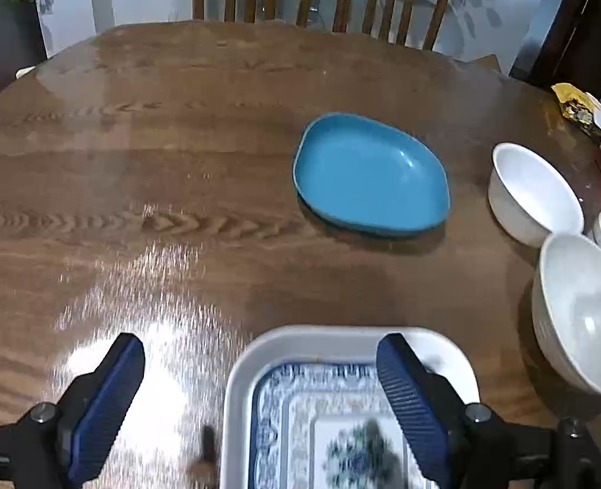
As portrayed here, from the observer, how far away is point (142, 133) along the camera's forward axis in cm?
30.6

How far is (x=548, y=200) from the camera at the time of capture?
0.32 m

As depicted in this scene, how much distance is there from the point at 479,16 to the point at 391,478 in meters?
1.64

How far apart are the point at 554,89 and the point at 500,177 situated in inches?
21.01

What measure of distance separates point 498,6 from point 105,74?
153.9cm

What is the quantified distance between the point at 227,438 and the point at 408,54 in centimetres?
59.0

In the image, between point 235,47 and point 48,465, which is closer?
point 48,465

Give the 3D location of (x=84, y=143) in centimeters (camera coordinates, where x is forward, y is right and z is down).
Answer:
(28.7, -20.1, -9.5)

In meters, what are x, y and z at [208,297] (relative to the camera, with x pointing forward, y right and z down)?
(0.224, -0.058, 0.034)

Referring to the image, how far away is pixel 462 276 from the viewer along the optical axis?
272 mm

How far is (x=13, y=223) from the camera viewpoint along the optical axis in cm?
22.4

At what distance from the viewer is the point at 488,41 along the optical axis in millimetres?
1268

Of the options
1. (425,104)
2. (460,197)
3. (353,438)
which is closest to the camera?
(353,438)

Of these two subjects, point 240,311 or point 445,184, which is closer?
point 240,311

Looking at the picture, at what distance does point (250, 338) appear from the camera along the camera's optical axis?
0.21 meters

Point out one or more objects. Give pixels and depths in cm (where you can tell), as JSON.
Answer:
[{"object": "large white bowl", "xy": [586, 312]}, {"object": "medium white bowl", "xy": [533, 193], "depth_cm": 33.6}, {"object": "blue plate", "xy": [370, 172], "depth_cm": 32.0}, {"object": "wooden table", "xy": [144, 188], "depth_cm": 26.8}]

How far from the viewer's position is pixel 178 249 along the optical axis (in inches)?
9.46

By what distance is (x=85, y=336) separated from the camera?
0.623 ft
